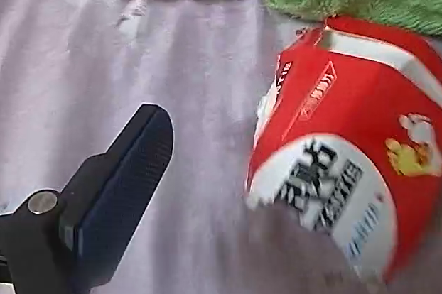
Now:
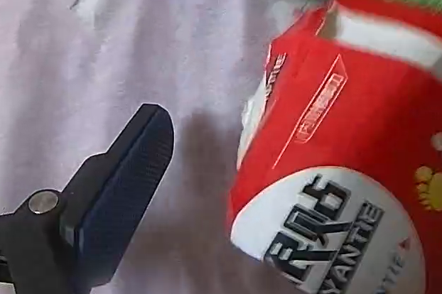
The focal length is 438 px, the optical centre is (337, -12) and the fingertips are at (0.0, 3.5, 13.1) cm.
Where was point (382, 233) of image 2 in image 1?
[362, 186]
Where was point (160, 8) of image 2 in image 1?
[191, 27]
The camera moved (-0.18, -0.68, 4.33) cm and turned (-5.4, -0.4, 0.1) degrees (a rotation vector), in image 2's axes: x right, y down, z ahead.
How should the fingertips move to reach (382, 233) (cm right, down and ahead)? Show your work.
Same point in image 1: (362, 186)
Lens distortion: too large to triangulate
Estimated depth ≈ 8.7 cm
Right of the camera ≈ 1.0 cm
Down from the camera ≈ 5.5 cm
Offset = (right, down, depth) − fingertips = (1.0, 5.5, 8.7) − (0.0, 3.5, 13.1) = (1.0, 2.0, -4.4) cm
Would closing now pinch that exact spot? maybe
